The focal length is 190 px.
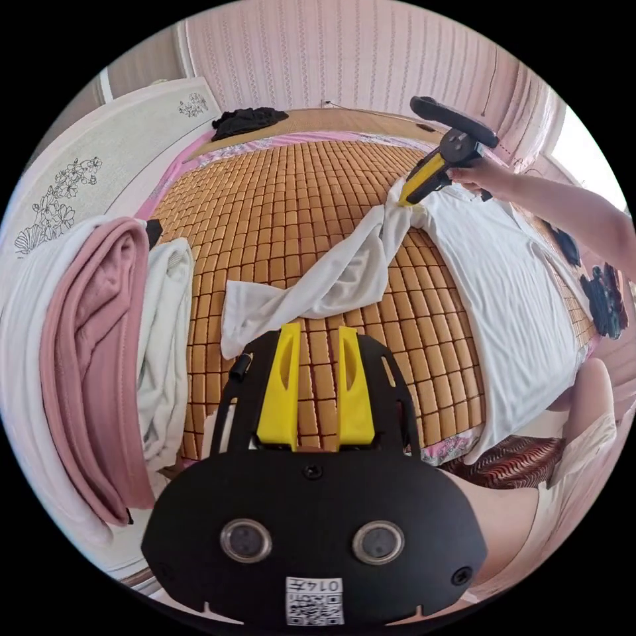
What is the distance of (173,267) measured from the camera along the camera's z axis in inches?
6.68

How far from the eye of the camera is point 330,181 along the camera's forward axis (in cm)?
33.3

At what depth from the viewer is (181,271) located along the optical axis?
18.4 cm

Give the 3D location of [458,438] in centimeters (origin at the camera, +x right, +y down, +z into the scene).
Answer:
(18.2, 15.1, 18.0)

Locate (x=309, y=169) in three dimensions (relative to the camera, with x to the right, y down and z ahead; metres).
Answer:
(-0.030, -0.372, 0.358)

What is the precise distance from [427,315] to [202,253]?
37.4 centimetres

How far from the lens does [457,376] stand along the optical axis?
0.199 meters

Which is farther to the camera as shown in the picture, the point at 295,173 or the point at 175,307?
the point at 295,173

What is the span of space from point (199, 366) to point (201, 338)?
0.128 feet

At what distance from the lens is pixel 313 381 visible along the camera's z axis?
0.681ft

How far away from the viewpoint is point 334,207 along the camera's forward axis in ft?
0.994

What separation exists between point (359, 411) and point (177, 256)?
0.234 meters

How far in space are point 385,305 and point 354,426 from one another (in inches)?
7.66

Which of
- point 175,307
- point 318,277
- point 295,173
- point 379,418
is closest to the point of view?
point 379,418

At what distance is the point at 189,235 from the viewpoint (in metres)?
0.295

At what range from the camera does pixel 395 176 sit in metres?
0.347

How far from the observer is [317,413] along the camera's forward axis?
19.6 cm

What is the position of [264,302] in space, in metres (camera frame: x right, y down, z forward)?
(-0.075, -0.029, 0.237)

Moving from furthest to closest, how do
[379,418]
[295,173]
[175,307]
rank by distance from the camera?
[295,173]
[175,307]
[379,418]

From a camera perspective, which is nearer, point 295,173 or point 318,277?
point 318,277

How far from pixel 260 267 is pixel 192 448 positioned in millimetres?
269

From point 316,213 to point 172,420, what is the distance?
36.0 centimetres

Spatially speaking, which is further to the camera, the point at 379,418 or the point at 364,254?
the point at 364,254
